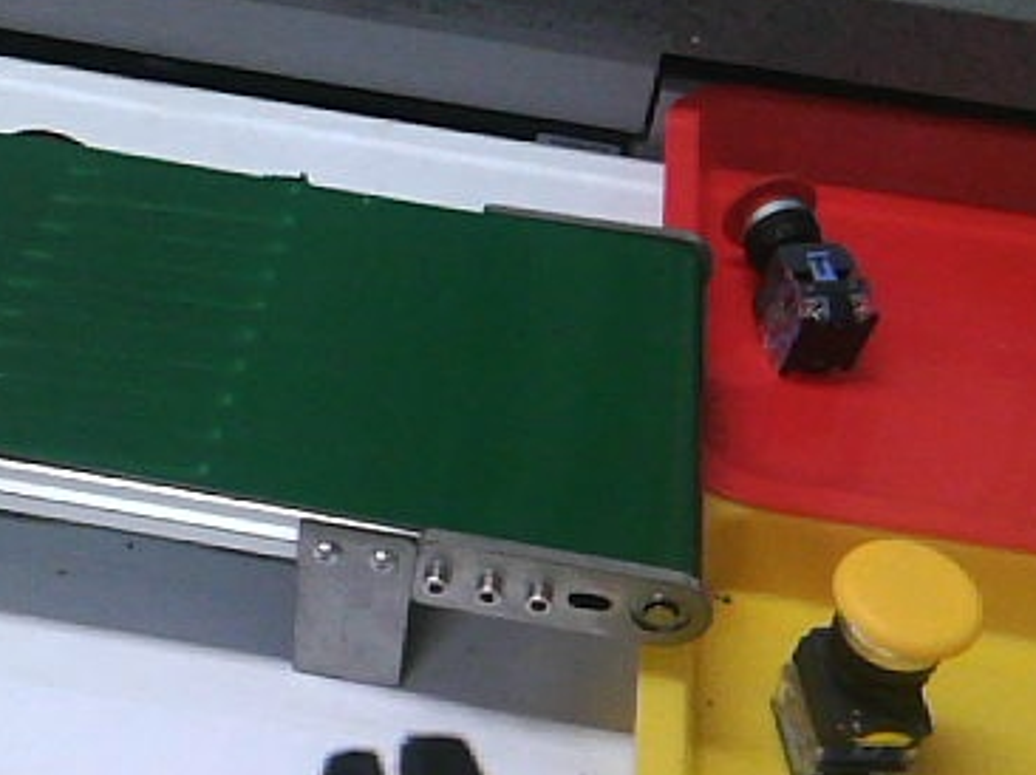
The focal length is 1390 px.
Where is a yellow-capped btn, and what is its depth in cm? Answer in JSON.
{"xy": [850, 705], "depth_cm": 38.1}
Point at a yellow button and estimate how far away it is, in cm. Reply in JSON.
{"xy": [912, 612], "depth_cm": 35.7}
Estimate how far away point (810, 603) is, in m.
0.455
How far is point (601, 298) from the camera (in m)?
0.452
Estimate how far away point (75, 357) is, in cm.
41.6
